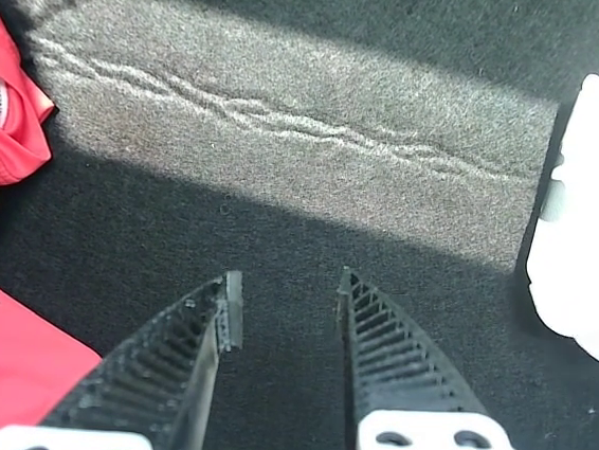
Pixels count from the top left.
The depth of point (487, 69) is 22.1 centimetres.
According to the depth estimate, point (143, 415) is 8.2 centimetres from the camera.
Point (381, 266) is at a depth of 24.6 centimetres.
